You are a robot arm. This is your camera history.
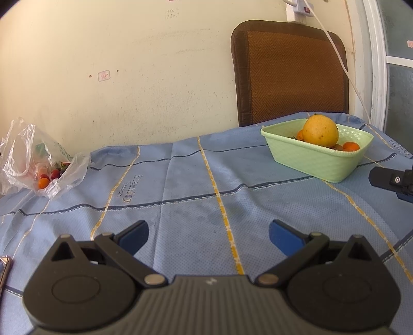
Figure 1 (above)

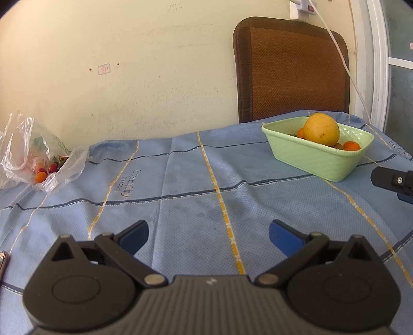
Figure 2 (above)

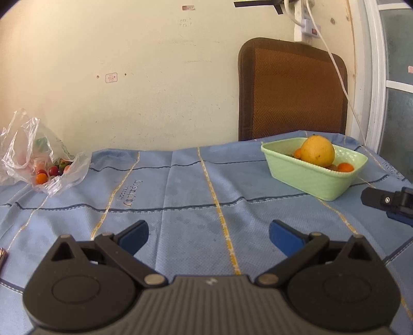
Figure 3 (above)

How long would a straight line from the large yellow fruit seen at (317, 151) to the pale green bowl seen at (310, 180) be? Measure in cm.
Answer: Somewhere around 5.6 centimeters.
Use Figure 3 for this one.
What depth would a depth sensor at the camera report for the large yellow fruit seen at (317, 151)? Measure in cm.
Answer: 27.9 centimeters or so.
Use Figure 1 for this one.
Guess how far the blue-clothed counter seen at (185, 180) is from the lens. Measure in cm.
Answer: 29.6 centimeters, roughly.
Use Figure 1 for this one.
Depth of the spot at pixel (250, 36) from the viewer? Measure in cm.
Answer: The spot at pixel (250, 36) sits about 35.9 centimeters away.
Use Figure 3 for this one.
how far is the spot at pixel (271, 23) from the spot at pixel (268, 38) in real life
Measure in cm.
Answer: Close to 6.8 centimeters.
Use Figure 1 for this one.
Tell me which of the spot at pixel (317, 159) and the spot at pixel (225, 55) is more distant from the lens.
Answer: The spot at pixel (225, 55) is further away.
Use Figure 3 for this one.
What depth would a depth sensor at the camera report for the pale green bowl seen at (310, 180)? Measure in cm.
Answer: Close to 26.4 centimeters.
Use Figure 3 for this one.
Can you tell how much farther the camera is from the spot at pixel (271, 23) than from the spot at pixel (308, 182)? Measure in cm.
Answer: The spot at pixel (271, 23) is farther by 11.1 centimeters.
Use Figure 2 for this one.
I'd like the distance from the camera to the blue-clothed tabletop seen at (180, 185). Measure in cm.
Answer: 27.0 centimeters or so.
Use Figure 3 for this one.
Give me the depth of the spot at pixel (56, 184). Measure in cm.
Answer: 21.8 centimeters or so.
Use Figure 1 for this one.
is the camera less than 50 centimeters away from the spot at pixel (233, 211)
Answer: yes
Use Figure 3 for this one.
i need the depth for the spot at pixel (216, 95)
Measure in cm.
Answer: Maybe 46.1 centimeters.
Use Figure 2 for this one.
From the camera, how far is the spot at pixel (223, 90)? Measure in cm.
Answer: Somewhere near 44.8 centimeters.
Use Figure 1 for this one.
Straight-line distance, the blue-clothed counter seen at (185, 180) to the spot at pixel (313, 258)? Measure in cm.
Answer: I get 24.3 centimeters.
